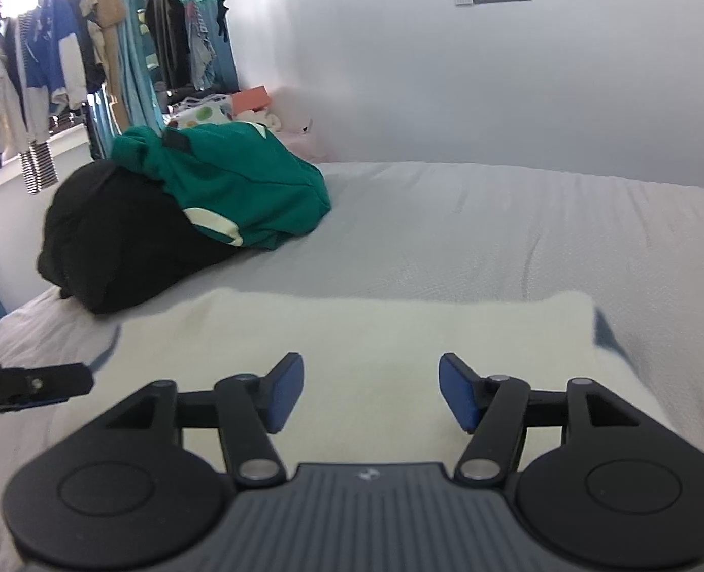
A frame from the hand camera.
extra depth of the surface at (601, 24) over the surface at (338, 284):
0.46 m.
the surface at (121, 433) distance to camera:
0.06 m.
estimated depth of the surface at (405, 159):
1.80 m.
